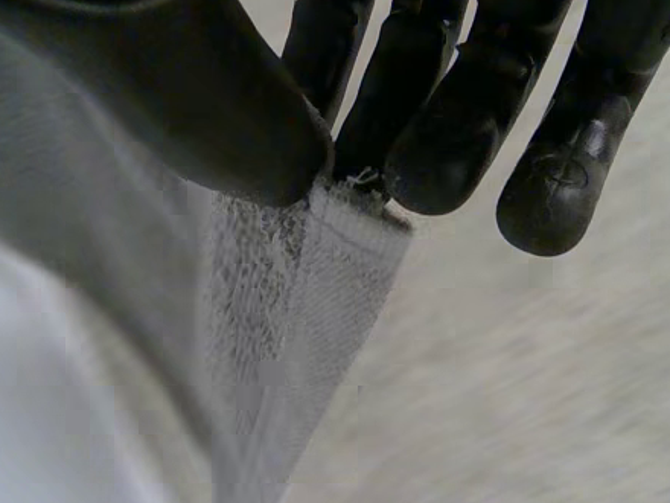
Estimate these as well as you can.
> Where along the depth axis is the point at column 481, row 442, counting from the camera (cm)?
That's 48.1cm.
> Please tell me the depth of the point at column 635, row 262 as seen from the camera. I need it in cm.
It's 46.4cm away.
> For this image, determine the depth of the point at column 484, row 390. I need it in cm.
Its depth is about 48.7cm.
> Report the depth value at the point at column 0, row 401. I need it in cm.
It's roughly 45.7cm from the lens.
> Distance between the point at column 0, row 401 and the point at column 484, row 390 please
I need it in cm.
The distance is about 37.7cm.
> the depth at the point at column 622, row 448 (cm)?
The depth is 44.4cm.
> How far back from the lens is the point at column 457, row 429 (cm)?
Approximately 48.9cm.
